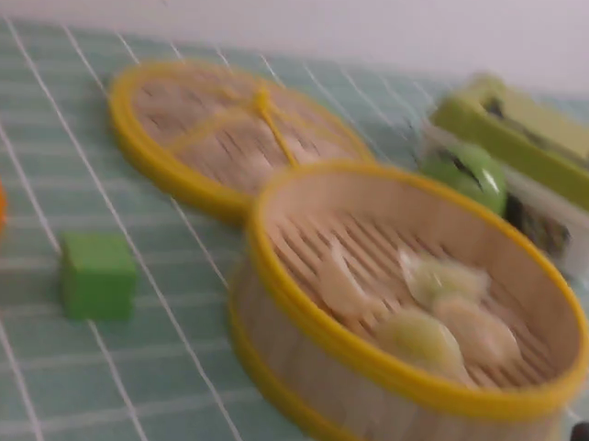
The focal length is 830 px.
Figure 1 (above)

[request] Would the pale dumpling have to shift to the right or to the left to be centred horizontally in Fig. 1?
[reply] left
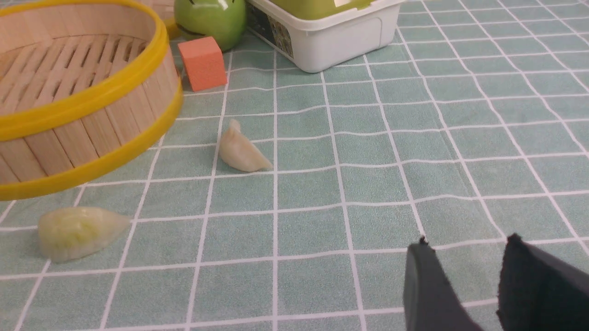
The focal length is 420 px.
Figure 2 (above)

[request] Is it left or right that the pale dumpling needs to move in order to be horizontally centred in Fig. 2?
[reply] right
